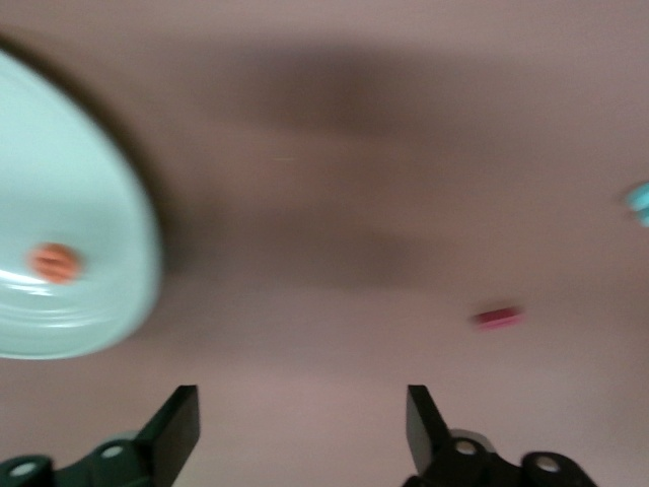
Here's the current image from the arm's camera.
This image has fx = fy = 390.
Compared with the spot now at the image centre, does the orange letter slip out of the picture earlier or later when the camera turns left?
later
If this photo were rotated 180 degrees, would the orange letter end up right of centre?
yes
